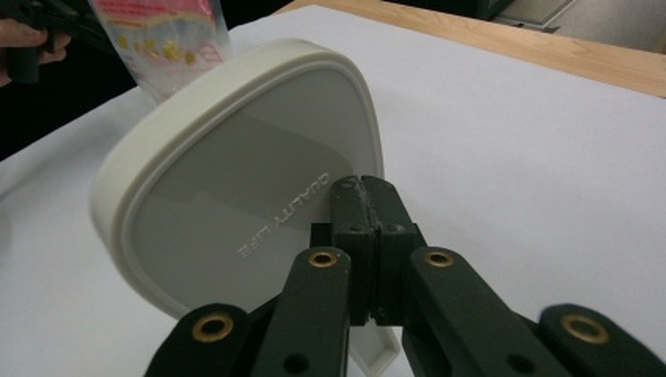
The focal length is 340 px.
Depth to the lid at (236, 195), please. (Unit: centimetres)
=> 8.5 centimetres.
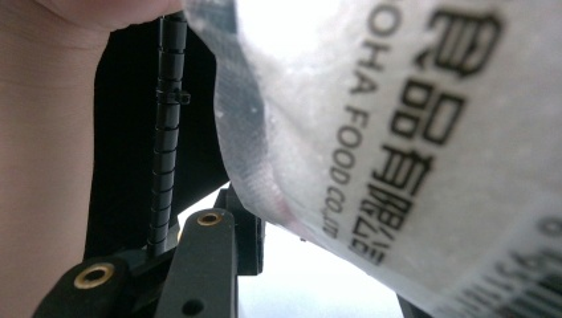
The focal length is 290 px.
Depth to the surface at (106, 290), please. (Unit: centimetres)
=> 6.4 centimetres.
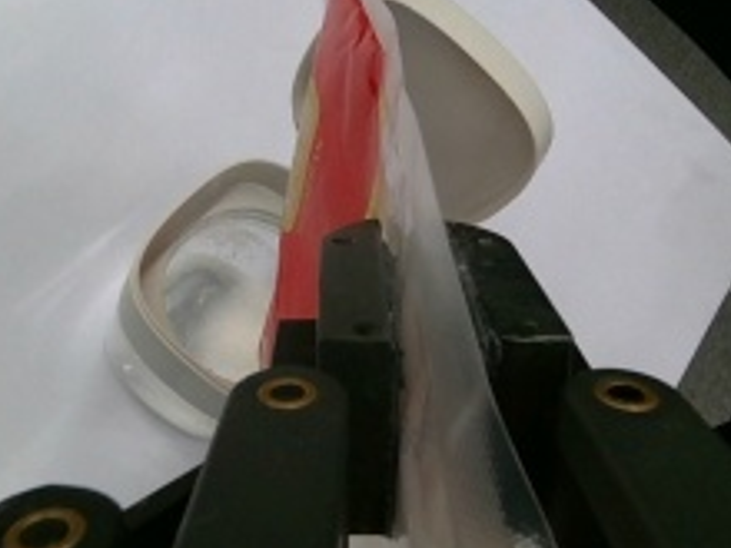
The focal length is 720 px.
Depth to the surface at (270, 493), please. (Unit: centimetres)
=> 6.1 centimetres.
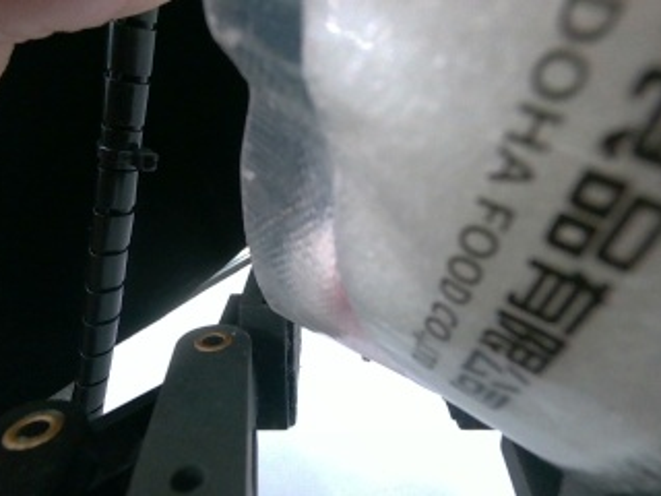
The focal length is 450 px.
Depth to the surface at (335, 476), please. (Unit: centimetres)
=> 23.7 centimetres.
